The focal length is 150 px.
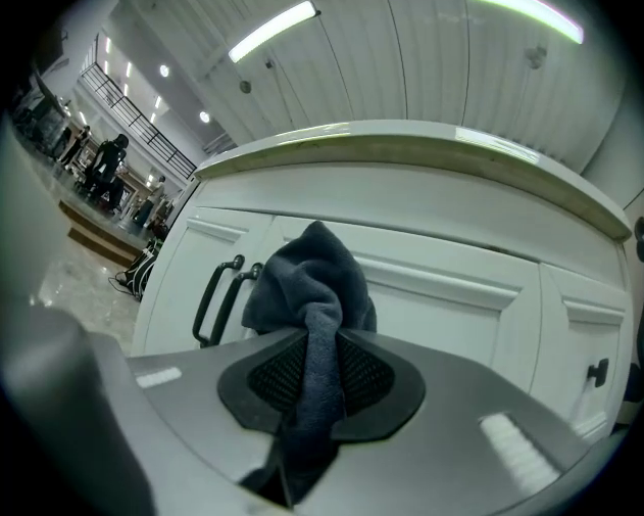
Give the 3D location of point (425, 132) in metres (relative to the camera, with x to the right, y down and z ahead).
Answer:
(0.109, -0.134, 0.115)

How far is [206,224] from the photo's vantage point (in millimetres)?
228

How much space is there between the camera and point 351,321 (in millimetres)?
105

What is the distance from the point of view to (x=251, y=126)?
2.043 metres

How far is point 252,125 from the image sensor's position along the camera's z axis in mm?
2023

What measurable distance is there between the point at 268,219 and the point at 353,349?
0.164 m

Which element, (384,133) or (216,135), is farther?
(216,135)

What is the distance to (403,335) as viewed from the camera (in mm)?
95

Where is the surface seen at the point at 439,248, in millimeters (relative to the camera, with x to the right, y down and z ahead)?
(95, -7, 106)

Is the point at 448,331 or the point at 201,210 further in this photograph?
the point at 201,210

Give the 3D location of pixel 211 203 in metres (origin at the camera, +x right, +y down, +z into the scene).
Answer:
(-0.213, -0.103, 0.251)

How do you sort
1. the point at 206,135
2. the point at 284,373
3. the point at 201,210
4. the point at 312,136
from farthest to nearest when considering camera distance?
the point at 206,135, the point at 201,210, the point at 312,136, the point at 284,373

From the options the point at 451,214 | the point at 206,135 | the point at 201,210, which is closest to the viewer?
the point at 451,214

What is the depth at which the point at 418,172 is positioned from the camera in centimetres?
13.8

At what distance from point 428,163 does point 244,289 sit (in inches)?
9.58

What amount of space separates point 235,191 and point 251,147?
0.084m

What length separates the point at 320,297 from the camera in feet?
0.343

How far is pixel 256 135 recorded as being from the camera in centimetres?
224.0

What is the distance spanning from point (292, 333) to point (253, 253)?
4.15 inches

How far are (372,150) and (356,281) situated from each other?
15.2cm

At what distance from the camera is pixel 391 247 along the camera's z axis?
12.0 centimetres

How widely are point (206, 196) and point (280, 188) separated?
209 mm
